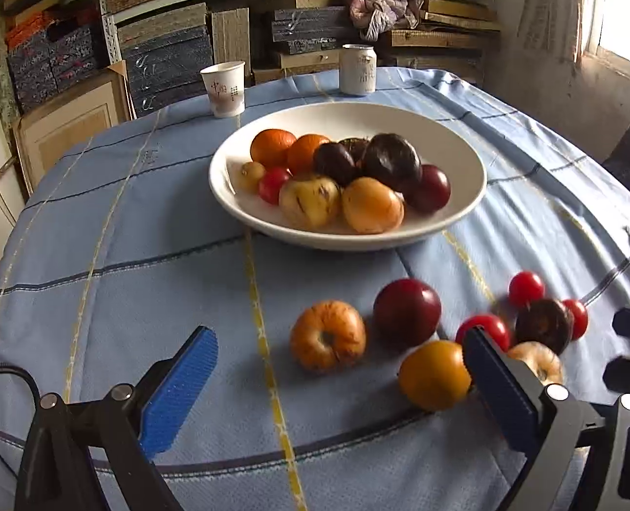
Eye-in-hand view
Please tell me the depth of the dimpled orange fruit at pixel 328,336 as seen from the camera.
The dimpled orange fruit at pixel 328,336 has a depth from the camera of 15 centimeters.
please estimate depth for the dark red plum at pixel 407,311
Looking through the camera, the dark red plum at pixel 407,311 is about 15 centimeters away.
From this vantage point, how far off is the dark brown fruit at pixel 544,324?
The distance between the lens and the dark brown fruit at pixel 544,324 is 14 centimeters.
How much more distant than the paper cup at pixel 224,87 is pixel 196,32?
The extra depth of pixel 196,32 over the paper cup at pixel 224,87 is 53 centimeters.
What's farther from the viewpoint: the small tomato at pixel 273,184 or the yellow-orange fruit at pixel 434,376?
Of the small tomato at pixel 273,184 and the yellow-orange fruit at pixel 434,376, the one farther from the camera is the small tomato.
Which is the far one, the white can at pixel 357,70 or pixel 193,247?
Comparing pixel 193,247 and the white can at pixel 357,70, the more distant object is the white can at pixel 357,70.
